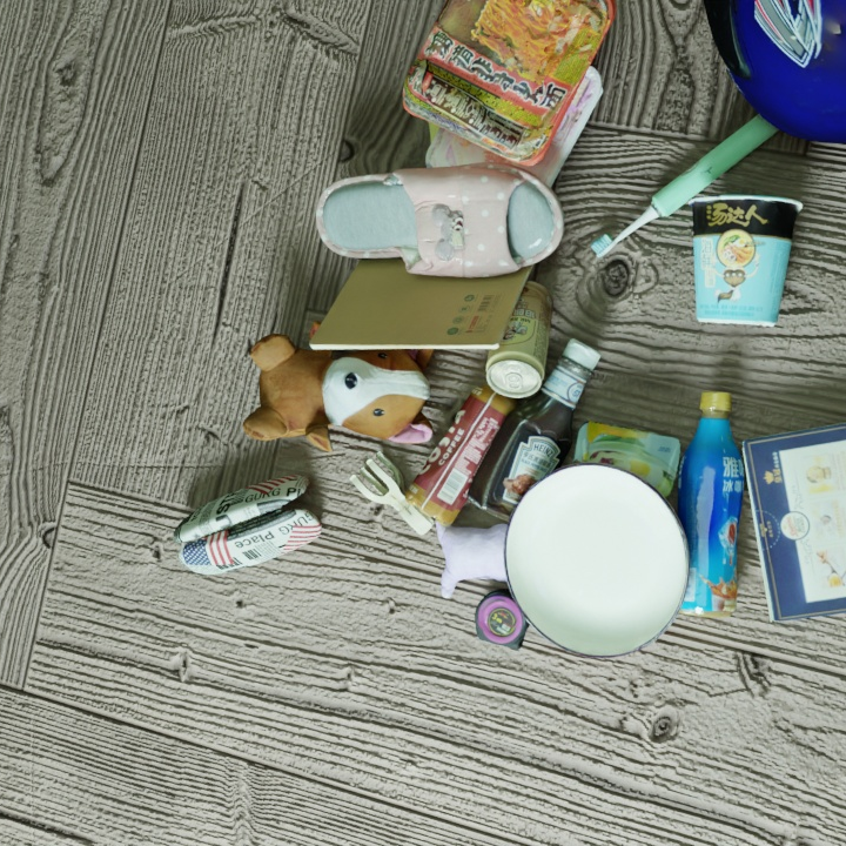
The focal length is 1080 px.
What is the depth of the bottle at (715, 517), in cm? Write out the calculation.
Opposite edges: (718, 391), (702, 615)
Real span ≈ 22.2 cm
Span in the image = √((718 − 702)² + (615 − 391)²) = 225 px
Depth = focal length × real span / span in the image = 1080 × 22.2 / 225 = 106.6 cm
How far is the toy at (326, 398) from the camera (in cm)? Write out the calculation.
Opposite edges: (245, 419), (429, 438)
Real span ≈ 19.4 cm
Span in the image = √((429 − 245)² + (438 − 419)²) = 185 px
Depth = focal length × real span / span in the image = 1080 × 19.4 / 185 = 113.3 cm
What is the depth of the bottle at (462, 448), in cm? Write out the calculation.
Opposite edges: (496, 393), (425, 516)
Real span ≈ 14.6 cm
Span in the image = √((496 − 425)² + (516 − 393)²) = 142 px
Depth = focal length × real span / span in the image = 1080 × 14.6 / 142 = 111.0 cm
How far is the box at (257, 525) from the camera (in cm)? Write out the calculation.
Opposite edges: (180, 559), (315, 516)
Real span ≈ 15.6 cm
Span in the image = √((315 − 180)² + (559 − 516)²) = 142 px
Depth = focal length × real span / span in the image = 1080 × 15.6 / 142 = 118.6 cm
